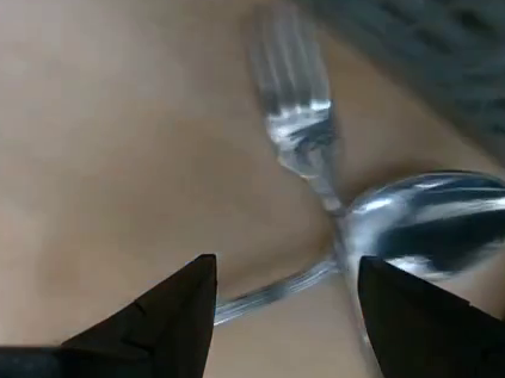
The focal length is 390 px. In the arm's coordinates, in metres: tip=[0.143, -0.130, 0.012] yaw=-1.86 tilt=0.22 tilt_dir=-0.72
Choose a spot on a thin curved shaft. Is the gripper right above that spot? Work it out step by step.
Thin curved shaft: pixel (232, 308)
Going straight down, the gripper lands at: (277, 243)
Offset right in the image ~ -0.016 m
Offset up in the image ~ -0.023 m
Image right, in the arm's axes = (cos(yaw), sin(yaw)) = (cos(-1.86), sin(-1.86)) = (-0.285, -0.958)
Image up, in the arm's axes = (-sin(yaw), cos(yaw)) = (0.958, -0.285)
Move = offset right * image right + offset up * image up = -0.016 * (-0.285, -0.958) + (-0.023) * (0.958, -0.285) = (-0.017, 0.022) m
Goal = tip + move = (0.143, -0.130) + (-0.017, 0.022) = (0.126, -0.108) m
Distance to move = sqrt((-0.017)**2 + 0.022**2) = 0.028 m
Lined up (within 0.02 m)? 0.028 >= 0.02, so no
